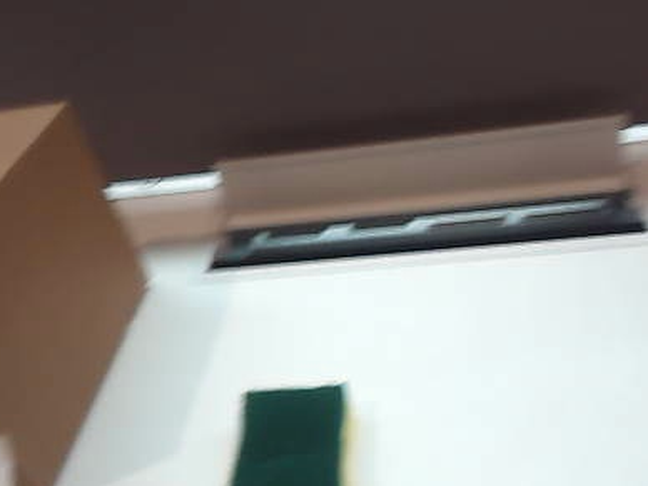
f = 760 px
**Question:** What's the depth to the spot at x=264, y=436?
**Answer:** Approx. 464 millimeters.

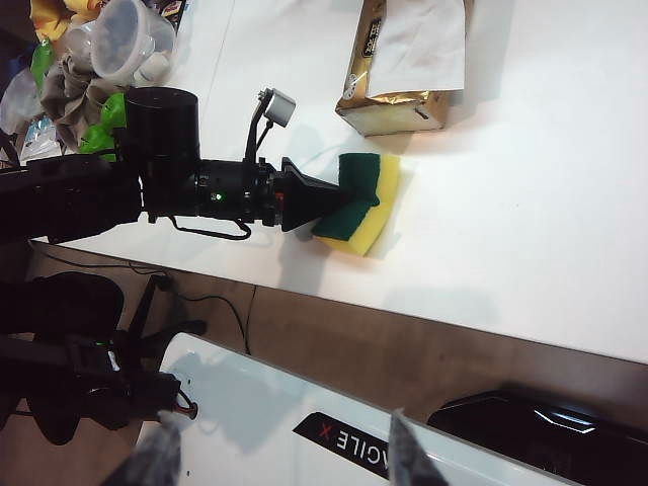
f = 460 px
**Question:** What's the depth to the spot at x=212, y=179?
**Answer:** Approx. 423 millimeters.

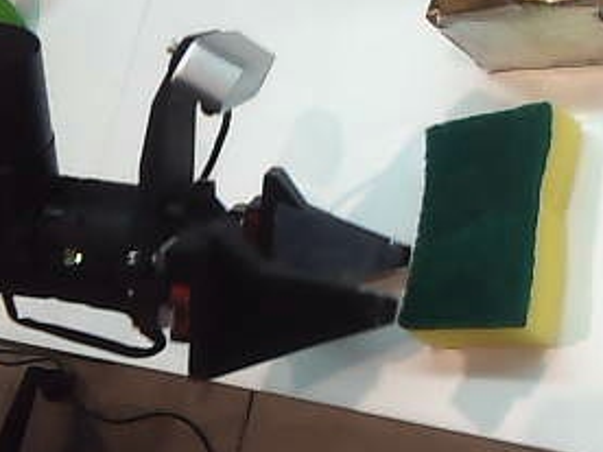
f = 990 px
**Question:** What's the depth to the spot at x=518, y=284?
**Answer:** Approx. 406 millimeters.

